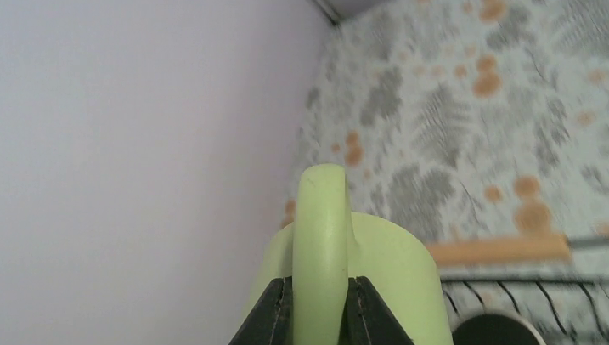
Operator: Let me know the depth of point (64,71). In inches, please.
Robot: Estimated at 18.7 in.
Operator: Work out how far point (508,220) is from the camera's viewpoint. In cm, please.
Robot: Depth: 43.3 cm.
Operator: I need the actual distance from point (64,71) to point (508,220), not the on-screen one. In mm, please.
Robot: Best guess: 586 mm.
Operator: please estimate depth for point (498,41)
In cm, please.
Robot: Roughly 54.9 cm from the viewpoint.
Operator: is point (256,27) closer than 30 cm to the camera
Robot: no
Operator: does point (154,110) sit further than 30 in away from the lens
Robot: no
